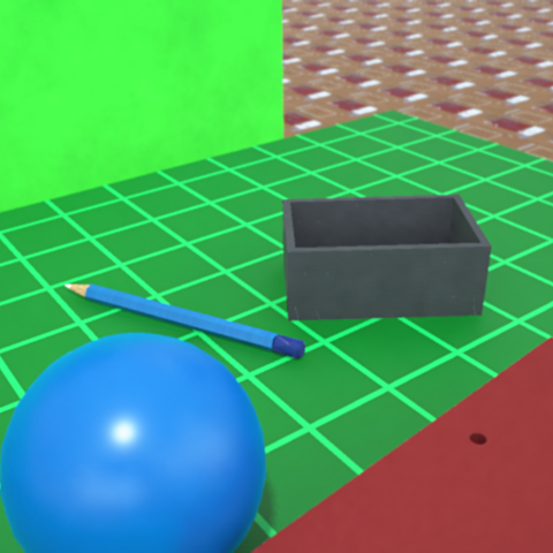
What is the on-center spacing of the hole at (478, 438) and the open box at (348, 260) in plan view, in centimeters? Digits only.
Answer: 13.2
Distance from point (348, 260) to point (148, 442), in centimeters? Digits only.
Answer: 15.3
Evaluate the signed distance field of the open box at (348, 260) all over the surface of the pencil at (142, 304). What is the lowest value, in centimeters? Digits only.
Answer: 1.8
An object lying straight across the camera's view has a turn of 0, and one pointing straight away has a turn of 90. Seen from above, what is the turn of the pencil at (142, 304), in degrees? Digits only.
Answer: 27
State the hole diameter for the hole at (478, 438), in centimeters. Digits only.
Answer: 0.5
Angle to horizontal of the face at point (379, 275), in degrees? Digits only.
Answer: 90
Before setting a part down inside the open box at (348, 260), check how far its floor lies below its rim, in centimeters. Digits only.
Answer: 2.9
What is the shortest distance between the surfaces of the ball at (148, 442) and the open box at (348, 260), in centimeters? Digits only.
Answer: 9.2
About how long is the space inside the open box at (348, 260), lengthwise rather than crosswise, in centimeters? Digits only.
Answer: 7.4
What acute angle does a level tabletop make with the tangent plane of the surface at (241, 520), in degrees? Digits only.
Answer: 88
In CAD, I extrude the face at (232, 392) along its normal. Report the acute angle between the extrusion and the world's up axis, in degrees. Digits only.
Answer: 50
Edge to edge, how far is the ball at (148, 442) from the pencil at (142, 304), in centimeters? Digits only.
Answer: 6.9
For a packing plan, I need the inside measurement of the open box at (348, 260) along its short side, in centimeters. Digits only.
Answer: 4.6
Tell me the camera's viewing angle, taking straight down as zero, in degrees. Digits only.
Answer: 61
